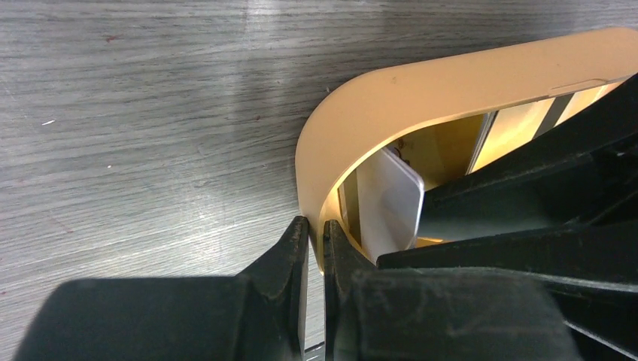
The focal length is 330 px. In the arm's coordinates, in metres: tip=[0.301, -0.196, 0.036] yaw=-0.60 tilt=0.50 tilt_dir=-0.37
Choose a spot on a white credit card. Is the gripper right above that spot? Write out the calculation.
White credit card: pixel (395, 202)
Where the gripper would land: (294, 193)
Gap right in the image ≈ 0.023 m
Gap up in the image ≈ 0.025 m, after correcting for the viewing angle (in raw pixels, the point is below the landing spot)
Image right, in the arm's axes = (cos(yaw), sin(yaw)) = (cos(-0.60), sin(-0.60)) = (0.825, -0.565)
Image up, in the arm's axes = (-sin(yaw), cos(yaw)) = (0.565, 0.825)
Move = gap right · image right + gap up · image up = 0.023 · (0.825, -0.565) + 0.025 · (0.565, 0.825) = (0.033, 0.008) m
New position = tip + move = (0.301, -0.196) + (0.033, 0.008) = (0.334, -0.188) m
Distance to move = √(0.033² + 0.008²) = 0.034 m
Lined up (within 0.02 m)? 0.034 ≥ 0.02, so no
